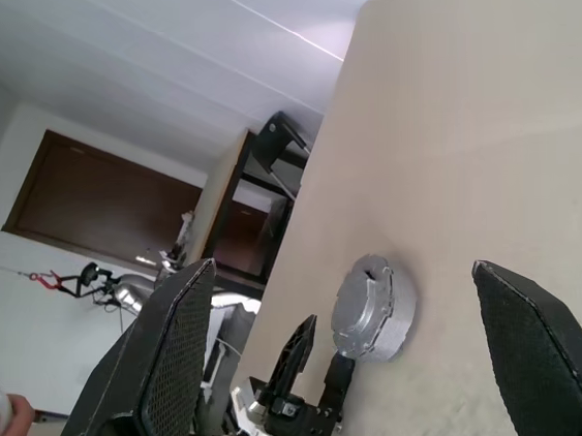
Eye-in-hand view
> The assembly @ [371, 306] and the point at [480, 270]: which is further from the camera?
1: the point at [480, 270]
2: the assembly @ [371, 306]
2
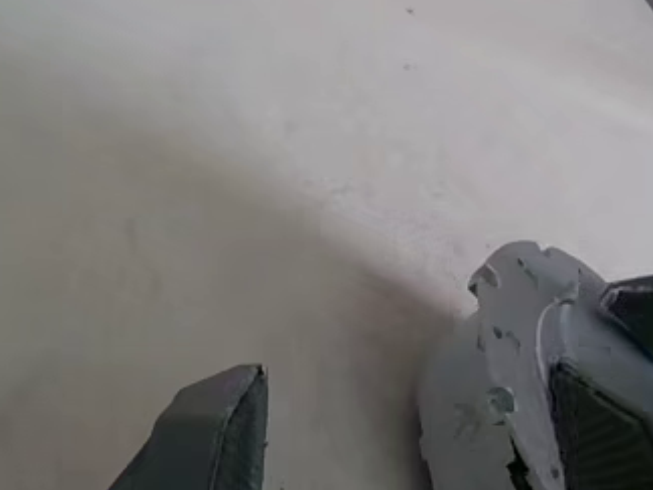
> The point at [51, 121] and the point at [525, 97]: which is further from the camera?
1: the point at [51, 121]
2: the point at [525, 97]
2
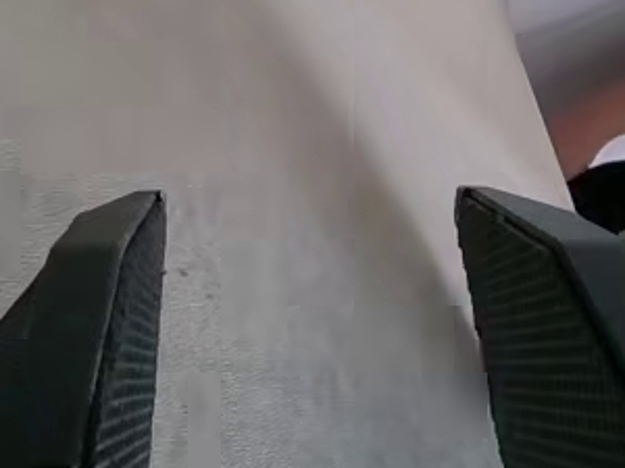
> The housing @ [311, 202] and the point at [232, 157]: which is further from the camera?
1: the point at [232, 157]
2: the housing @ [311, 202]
2
